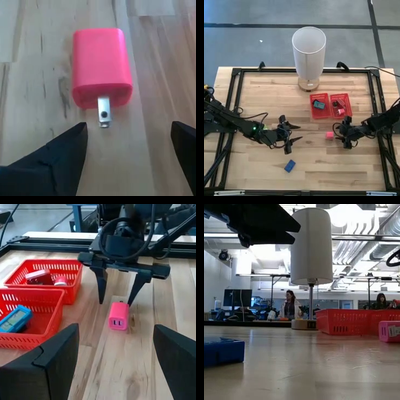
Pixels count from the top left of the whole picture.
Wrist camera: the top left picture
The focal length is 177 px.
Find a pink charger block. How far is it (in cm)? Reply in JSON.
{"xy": [101, 64], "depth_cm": 9.2}
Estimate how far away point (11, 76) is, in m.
0.124
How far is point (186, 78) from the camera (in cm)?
13.0
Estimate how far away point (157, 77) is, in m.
0.129
